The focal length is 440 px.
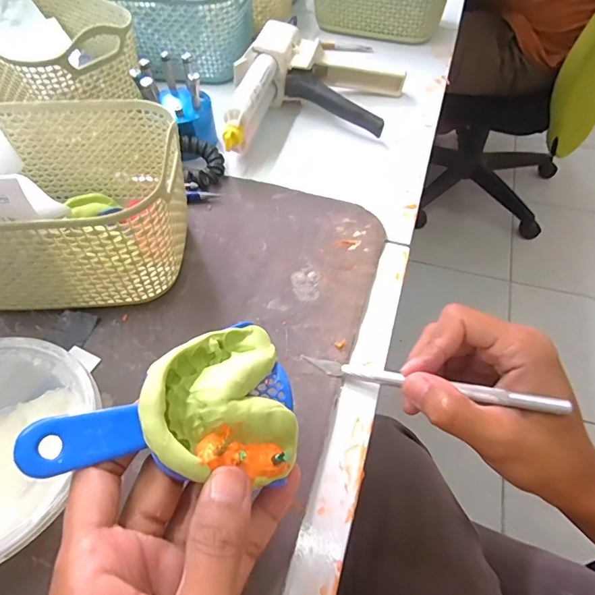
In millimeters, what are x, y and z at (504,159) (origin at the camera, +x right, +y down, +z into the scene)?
(738, -492, 1580)

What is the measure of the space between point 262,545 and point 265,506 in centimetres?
1.5

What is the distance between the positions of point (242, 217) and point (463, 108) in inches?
41.11

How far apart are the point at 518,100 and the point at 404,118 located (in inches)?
34.03

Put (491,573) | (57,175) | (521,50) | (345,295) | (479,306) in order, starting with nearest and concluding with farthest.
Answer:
1. (345,295)
2. (57,175)
3. (491,573)
4. (521,50)
5. (479,306)

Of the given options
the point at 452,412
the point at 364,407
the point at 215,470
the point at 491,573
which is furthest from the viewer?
the point at 491,573

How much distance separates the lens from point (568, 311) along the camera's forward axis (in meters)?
1.247

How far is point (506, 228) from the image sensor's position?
1.436 meters

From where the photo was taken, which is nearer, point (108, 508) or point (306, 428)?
point (108, 508)

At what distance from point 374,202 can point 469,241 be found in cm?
119.2

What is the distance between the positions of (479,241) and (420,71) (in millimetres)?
1058

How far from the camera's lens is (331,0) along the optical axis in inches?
20.50

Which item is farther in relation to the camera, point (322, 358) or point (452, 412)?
point (322, 358)

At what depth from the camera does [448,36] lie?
54.2 centimetres

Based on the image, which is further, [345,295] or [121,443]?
[345,295]

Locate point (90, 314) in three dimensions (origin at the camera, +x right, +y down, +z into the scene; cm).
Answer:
(-13.2, 1.1, 28.3)

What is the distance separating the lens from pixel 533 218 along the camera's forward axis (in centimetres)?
138.4

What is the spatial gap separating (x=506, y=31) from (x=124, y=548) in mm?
1262

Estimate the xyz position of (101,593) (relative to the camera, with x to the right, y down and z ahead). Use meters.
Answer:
(-0.062, 0.094, 0.140)

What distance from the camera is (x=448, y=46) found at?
530mm

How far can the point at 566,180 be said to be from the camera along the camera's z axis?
165.9 centimetres

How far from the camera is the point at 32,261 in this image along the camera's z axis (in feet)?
0.786

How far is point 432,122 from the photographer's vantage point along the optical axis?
0.430 m
